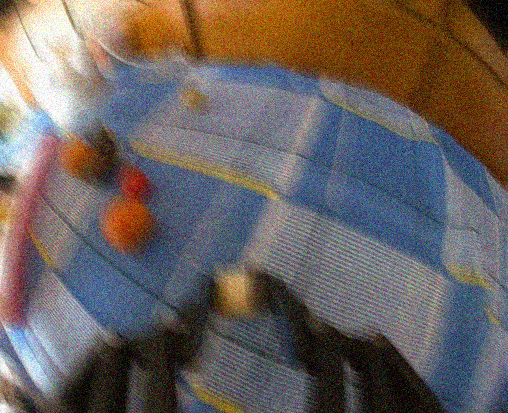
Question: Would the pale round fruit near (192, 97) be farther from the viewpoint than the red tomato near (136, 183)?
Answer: yes

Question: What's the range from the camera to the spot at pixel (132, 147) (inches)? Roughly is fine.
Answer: roughly 8 in

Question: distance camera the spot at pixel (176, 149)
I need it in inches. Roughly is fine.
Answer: roughly 7 in

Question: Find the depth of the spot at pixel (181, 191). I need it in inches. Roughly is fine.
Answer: roughly 7 in

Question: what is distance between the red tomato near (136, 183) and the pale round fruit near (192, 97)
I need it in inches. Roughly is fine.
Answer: roughly 5 in

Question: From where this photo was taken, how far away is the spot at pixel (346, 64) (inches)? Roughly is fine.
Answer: roughly 9 in

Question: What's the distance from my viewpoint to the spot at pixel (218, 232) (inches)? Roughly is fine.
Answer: roughly 6 in

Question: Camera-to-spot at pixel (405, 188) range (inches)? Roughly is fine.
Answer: roughly 6 in

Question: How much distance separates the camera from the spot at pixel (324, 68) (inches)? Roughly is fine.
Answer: roughly 10 in

